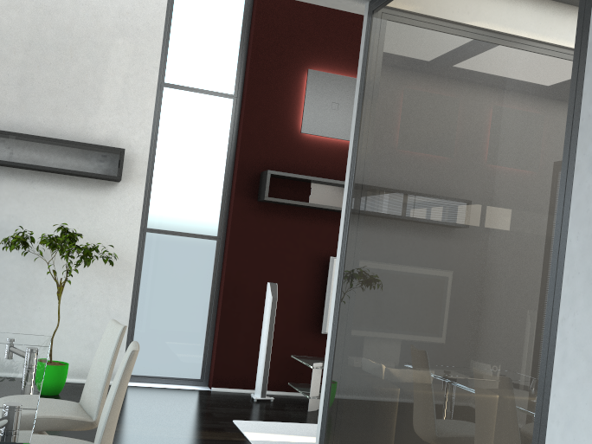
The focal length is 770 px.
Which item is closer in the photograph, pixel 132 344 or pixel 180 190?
pixel 132 344

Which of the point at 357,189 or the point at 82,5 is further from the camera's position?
the point at 82,5

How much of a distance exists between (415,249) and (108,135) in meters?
5.30

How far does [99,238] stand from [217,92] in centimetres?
196

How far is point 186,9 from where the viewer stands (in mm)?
8012

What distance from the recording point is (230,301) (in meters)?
7.87

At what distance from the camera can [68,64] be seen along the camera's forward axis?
24.5ft

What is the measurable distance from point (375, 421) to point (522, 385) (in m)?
1.04

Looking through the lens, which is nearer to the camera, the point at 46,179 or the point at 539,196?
the point at 539,196

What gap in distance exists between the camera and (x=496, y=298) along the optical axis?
229 cm

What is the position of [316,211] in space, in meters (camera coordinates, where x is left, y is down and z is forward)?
(-0.22, -0.11, 8.14)

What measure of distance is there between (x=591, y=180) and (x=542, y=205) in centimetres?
22

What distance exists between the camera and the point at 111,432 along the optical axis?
10.7 feet

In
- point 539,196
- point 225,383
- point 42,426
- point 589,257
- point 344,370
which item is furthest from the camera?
point 225,383

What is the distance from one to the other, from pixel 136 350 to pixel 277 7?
554cm

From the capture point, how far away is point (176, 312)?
794 cm

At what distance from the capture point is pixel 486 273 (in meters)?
2.36

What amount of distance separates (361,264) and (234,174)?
187 inches

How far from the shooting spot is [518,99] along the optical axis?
2.32m

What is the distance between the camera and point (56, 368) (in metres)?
6.67

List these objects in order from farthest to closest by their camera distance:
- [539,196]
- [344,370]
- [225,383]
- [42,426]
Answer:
[225,383], [42,426], [344,370], [539,196]

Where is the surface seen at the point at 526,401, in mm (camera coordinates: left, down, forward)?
(-631, 490, 2072)

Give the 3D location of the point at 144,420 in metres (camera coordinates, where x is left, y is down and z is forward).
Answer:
(1.22, 1.60, 6.17)
